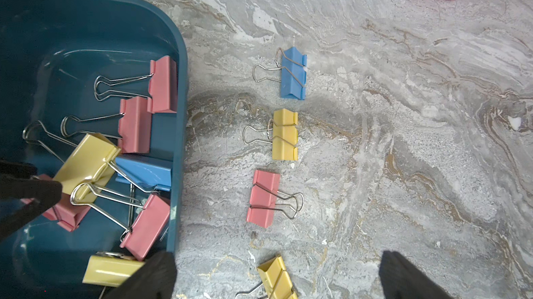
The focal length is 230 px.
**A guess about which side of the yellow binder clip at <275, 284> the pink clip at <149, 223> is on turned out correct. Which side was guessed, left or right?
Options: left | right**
left

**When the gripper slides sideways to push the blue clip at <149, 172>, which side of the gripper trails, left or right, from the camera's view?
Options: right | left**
right

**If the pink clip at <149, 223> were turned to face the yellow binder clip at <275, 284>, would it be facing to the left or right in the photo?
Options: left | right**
right

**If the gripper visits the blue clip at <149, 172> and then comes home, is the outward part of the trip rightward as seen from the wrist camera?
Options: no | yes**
no

